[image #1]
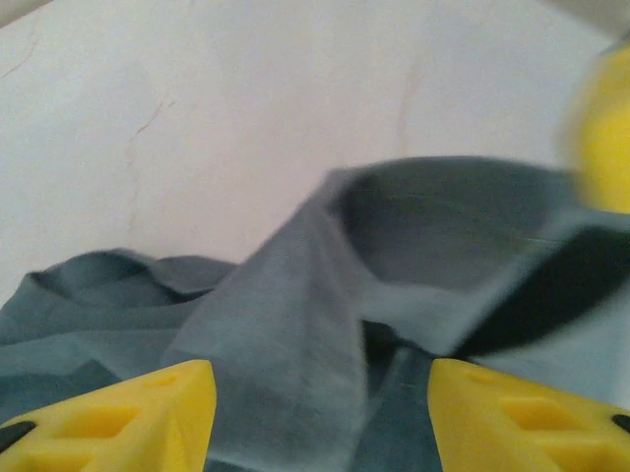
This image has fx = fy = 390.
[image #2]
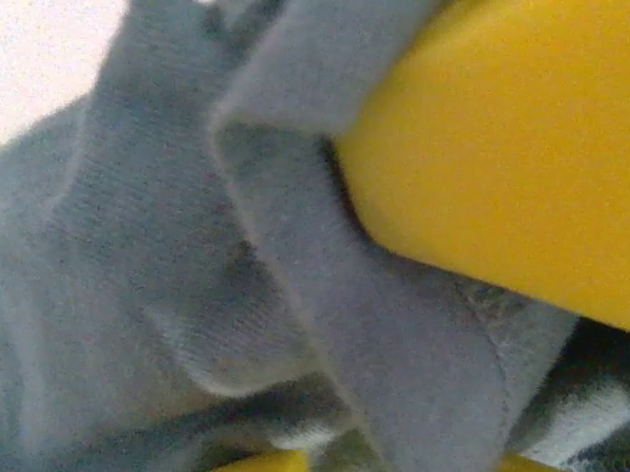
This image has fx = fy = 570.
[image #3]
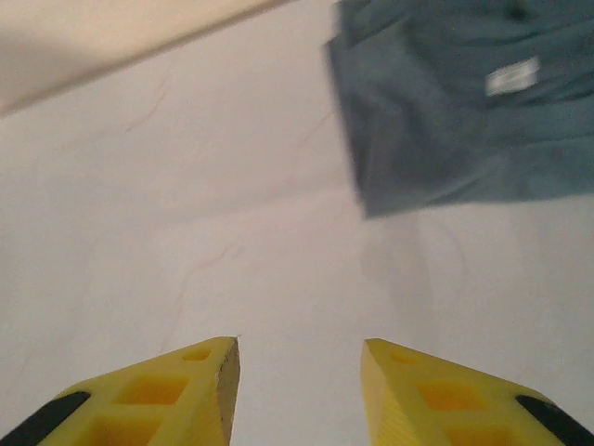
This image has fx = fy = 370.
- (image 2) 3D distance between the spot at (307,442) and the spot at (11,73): 10 inches
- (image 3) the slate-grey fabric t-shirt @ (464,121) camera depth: 11 inches
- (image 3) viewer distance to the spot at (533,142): 10 inches
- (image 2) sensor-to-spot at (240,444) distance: 3 inches
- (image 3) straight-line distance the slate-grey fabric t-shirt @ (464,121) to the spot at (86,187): 15 inches
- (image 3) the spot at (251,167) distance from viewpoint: 14 inches
